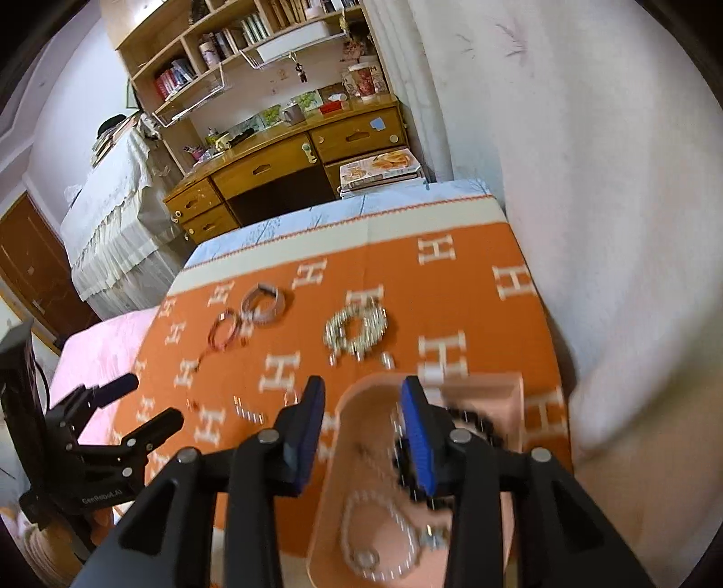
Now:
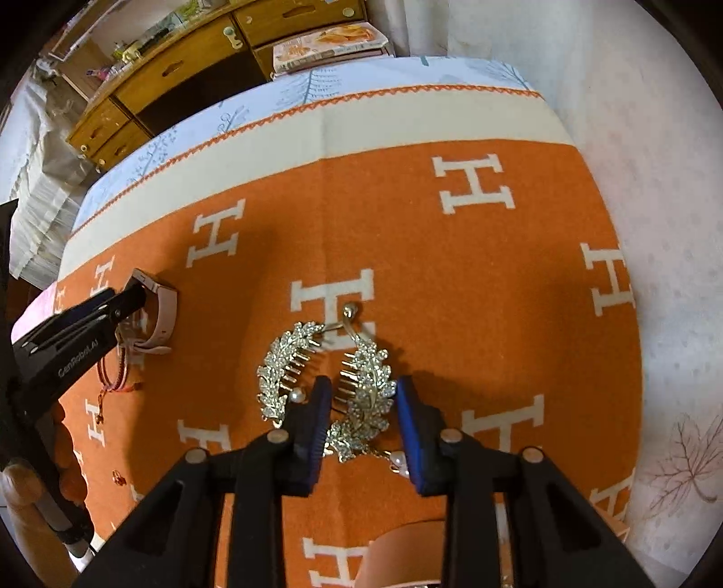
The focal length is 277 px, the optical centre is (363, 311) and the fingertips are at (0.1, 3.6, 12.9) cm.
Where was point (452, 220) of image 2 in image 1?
[422, 266]
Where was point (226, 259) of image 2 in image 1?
[315, 285]
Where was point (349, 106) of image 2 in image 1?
[382, 217]
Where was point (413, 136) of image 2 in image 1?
[411, 231]
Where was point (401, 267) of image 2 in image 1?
[397, 284]
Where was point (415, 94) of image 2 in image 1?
[417, 209]
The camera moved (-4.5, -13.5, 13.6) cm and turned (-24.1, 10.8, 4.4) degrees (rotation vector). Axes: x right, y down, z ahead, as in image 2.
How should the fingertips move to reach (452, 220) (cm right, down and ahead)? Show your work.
In image 1: (422, 266)
Lens distortion: small
Corrected for the turn = (422, 266) rotated by (24.1, -10.8, -4.4) degrees = (365, 128)
Disparity in y = 128 - 220 = -92 px
Pixels from centre = 128 - 311 = -183 px
Depth = (focal length · move down - pixels from centre · move ahead) / disparity = (277 · (-13.5) - (-183) · 13.6) / (-92) = (-3739.5 - (-2488.8)) / (-92) = -1250.7 / (-92) = 13.6 cm
Right of the camera ≈ 4.7 cm
Down from the camera ≈ -4.9 cm
From the fingertips = (right, down, depth) - fingertips = (4.7, -4.9, 13.6) - (0.1, 3.6, 12.9) = (4.6, -8.5, 0.7) cm
Would closing now pinch that exact spot? no
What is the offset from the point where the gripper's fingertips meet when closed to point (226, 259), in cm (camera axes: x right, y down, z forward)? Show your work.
In image 1: (315, 285)
Lens distortion: significant, but it mostly cancels in the depth
Corrected for the turn = (315, 285) rotated by (24.1, -10.8, -4.4) degrees = (239, 156)
Disparity in y = 156 - 259 = -103 px
Pixels from centre = 156 - 311 = -155 px
Depth = (focal length · move down - pixels from centre · move ahead) / disparity = (277 · (-13.5) - (-155) · 13.6) / (-103) = (-3739.5 - (-2108)) / (-103) = -1631.5 / (-103) = 15.8 cm
Right of the camera ≈ -8.7 cm
Down from the camera ≈ -3.3 cm
From the fingertips = (right, down, depth) - fingertips = (-8.7, -3.3, 15.8) - (0.1, 3.6, 12.9) = (-8.8, -6.9, 2.9) cm
Would closing now pinch that exact spot? no
